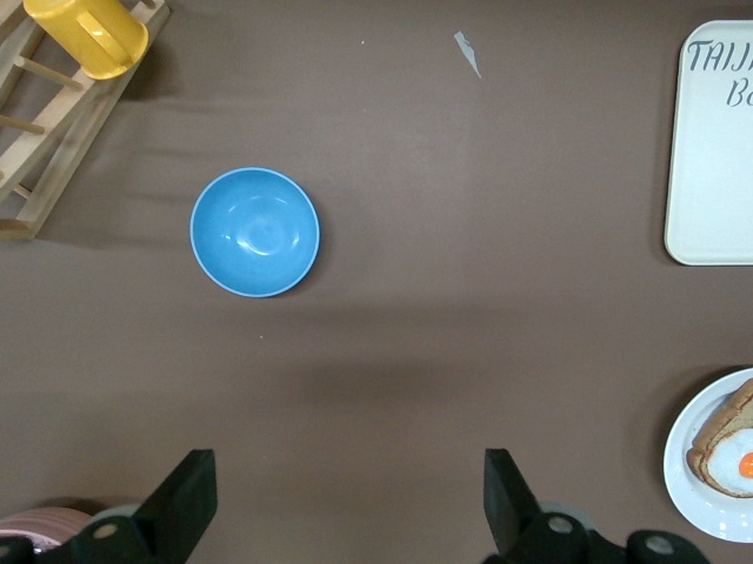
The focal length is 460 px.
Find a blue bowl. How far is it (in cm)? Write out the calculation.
Pixel: (254, 223)
Endpoints: (255, 168), (255, 296)
Size in pixels = 296 − 168 = 128 px
Actual size ≈ 13.5 cm
Depth = focal length × actual size ÷ size in pixels = 460 × 13.5 ÷ 128 = 48.5 cm
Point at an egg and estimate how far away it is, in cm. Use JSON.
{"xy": [731, 461], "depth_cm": 53.4}
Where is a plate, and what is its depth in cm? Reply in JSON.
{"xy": [722, 516], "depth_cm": 55.6}
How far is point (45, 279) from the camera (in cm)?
52.9
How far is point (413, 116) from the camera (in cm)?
50.7
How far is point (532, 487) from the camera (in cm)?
57.1
